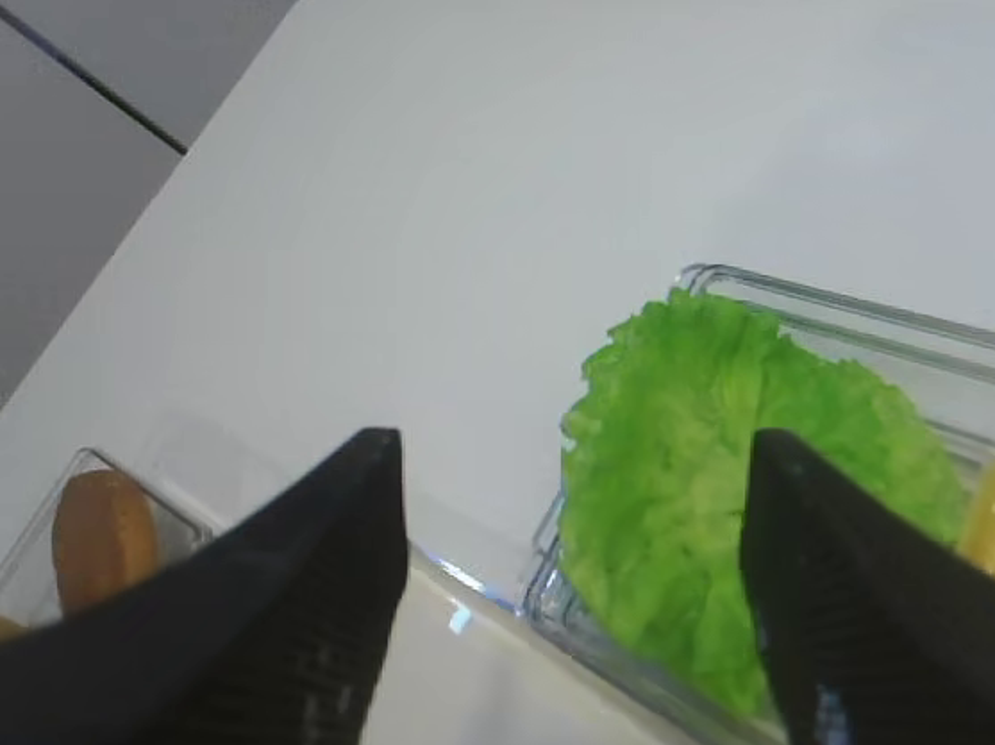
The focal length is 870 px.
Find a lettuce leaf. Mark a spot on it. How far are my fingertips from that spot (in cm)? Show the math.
Where the fingertips would meet: pixel (573, 492), depth ≈ 12.2 cm
Lettuce leaf: pixel (701, 372), depth ≈ 29.2 cm
Ahead = object depth - fingertip depth = 29.2 - 12.2 = 17.0 cm
Right of the fingertips ≈ 4.2 cm
Down from the fingertips ≈ -0.6 cm
Distance = √(ahead² + right² + down²) = √(17.0² + 4.2² + (-0.6)²) = 17.5 cm
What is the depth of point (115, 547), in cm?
40.9
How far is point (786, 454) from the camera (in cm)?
10.7
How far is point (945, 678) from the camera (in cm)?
6.1
